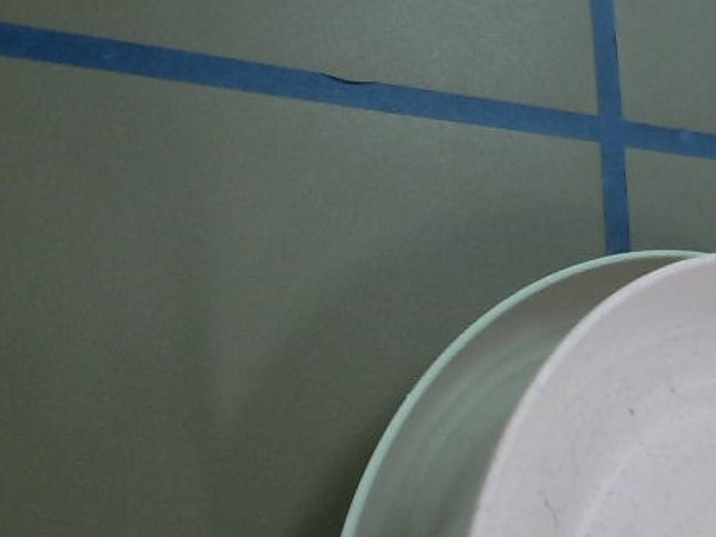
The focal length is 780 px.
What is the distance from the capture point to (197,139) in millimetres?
226

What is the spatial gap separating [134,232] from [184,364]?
0.126ft

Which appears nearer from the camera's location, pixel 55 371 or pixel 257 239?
pixel 55 371

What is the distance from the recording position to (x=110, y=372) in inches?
8.09

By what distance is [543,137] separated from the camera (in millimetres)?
256

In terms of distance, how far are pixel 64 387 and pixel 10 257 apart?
3.7 cm

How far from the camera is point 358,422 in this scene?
219mm

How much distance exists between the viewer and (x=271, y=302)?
0.723 feet

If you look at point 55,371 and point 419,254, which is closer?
point 55,371

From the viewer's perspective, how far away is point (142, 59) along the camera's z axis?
0.743 feet

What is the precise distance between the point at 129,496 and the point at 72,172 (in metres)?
0.087

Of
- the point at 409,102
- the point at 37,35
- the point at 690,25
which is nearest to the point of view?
the point at 37,35

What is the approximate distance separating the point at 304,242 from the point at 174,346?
1.85 inches

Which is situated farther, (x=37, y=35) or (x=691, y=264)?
(x=37, y=35)

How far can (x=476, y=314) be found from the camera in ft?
0.774

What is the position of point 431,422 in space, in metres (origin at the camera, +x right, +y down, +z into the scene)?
(0.019, 0.041, 0.205)

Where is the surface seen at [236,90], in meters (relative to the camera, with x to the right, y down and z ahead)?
(-0.036, -0.052, 0.232)

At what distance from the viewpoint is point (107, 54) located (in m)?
0.224

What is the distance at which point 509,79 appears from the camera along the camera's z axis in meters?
0.258

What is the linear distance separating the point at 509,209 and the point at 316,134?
66mm

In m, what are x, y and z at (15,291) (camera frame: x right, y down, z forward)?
(-0.088, 0.006, 0.204)

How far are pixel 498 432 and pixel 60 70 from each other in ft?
0.515

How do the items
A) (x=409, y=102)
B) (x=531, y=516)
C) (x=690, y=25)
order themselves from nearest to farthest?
(x=531, y=516), (x=409, y=102), (x=690, y=25)
